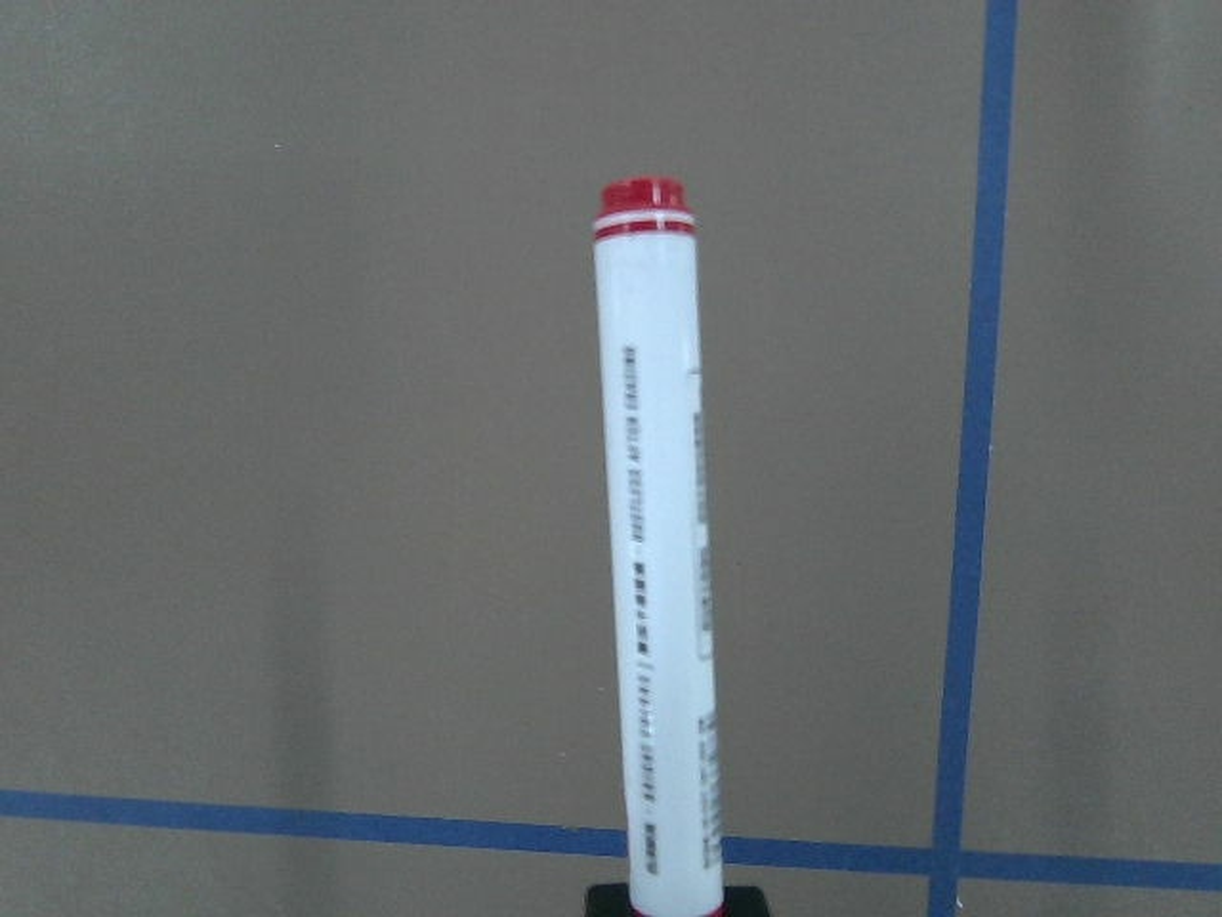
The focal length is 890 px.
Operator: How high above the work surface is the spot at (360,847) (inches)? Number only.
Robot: 0.0
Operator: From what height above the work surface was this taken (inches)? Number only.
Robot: 12.3
